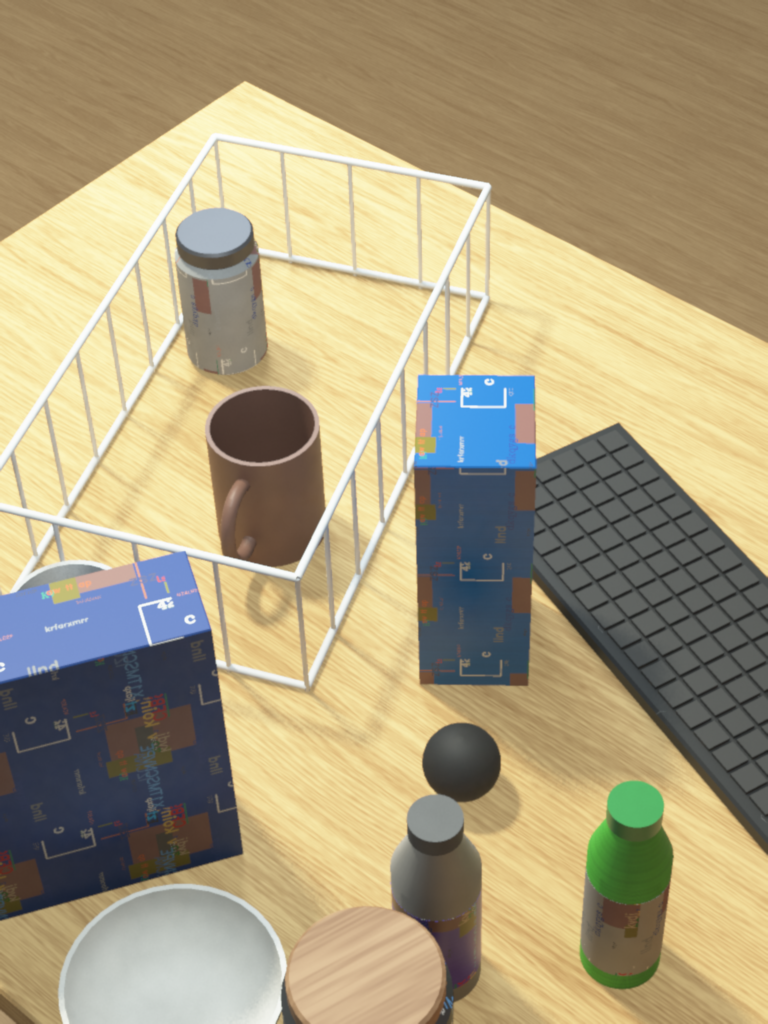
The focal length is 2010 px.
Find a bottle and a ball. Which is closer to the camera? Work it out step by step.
Bottle: at (626, 889), depth ≈ 107.4 cm
Ball: at (461, 762), depth ≈ 120.8 cm
Comparison: 107.4 < 120.8
Answer: bottle
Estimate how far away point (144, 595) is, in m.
1.083
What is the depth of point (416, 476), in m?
1.165
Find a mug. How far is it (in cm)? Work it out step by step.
Pixel: (267, 493)
Opposite edges: (211, 480), (322, 472)
Size in pixels = √((322 − 211)² + (480 − 472)²) = 111 px
True size ≈ 7.5 cm
Distance = focal length × true size / size in pixels = 2010 × 7.5 / 111 = 135.8 cm
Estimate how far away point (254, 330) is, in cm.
149.0
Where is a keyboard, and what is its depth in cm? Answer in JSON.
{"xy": [662, 607], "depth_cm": 132.3}
